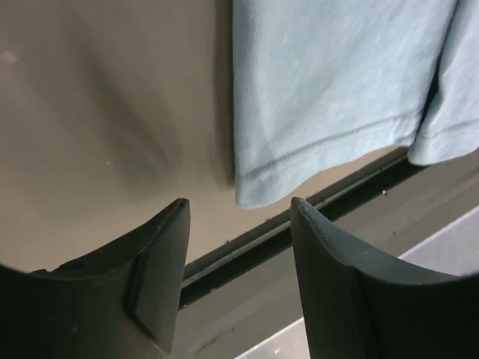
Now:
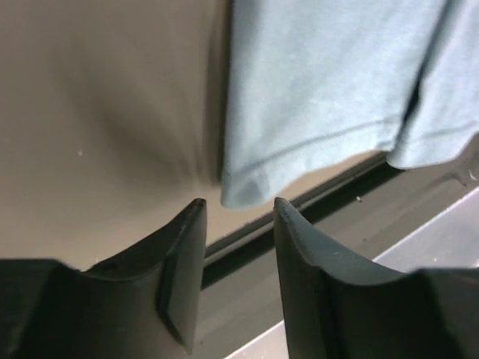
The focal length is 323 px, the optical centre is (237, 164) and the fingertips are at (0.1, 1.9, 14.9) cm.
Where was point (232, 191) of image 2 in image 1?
[245, 191]
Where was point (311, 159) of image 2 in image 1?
[324, 158]
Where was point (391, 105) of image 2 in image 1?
[406, 101]
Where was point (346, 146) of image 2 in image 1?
[361, 144]
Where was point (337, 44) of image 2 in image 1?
[341, 46]
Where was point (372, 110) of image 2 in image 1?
[386, 107]
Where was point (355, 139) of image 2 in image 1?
[371, 136]
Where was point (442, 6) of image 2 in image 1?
out of view
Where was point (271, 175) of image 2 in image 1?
[282, 176]
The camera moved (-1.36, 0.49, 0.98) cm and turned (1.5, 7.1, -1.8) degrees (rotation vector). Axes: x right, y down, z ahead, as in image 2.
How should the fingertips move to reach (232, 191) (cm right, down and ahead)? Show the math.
Same point in image 1: (245, 191)
Lens distortion: small
With the camera's turn undone = (245, 191) rotated by (-1.5, -7.1, 1.8) degrees = (204, 199)
Shift in x = 204 - 232 = -28 px
Pixels from centre = 204 - 237 = -33 px
Depth = (focal length * move right - pixels from centre * move ahead) / shift = (323 * (-1.36) - (-33) * 0.98) / (-28) = (-439.28 - (-32.34)) / (-28) = -406.94 / (-28) = 14.5 cm
Right of the camera = (x - centre x) * depth / focal length = (232 - 237) * 14.5 / 323 = -0.2 cm
Down from the camera = (y - centre y) * depth / focal length = (191 - 164) * 14.5 / 323 = 1.2 cm
From the fingertips = (right, down, depth) - fingertips = (-0.2, 1.2, 14.5) - (0.1, 1.9, 14.9) = (-0.3, -0.7, -0.4) cm
Between the fingers? yes
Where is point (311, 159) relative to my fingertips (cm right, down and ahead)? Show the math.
Same point in image 1: (324, 158)
Lens distortion: small
With the camera's turn undone = (324, 158) rotated by (-1.5, -7.1, 1.8) degrees = (282, 169)
Shift in x = 282 - 311 = -29 px
Pixels from centre = 282 - 237 = 45 px
Depth = (focal length * move right - pixels from centre * move ahead) / shift = (323 * (-1.36) - 45 * 0.98) / (-29) = (-439.28 - 44.1) / (-29) = -483.38 / (-29) = 16.7 cm
Right of the camera = (x - centre x) * depth / focal length = (311 - 237) * 16.7 / 323 = 3.8 cm
Down from the camera = (y - centre y) * depth / focal length = (159 - 164) * 16.7 / 323 = -0.3 cm
From the fingertips = (right, down, depth) - fingertips = (3.8, -0.3, 16.7) - (0.1, 1.9, 14.9) = (3.7, -2.2, 1.8) cm
Between the fingers? no
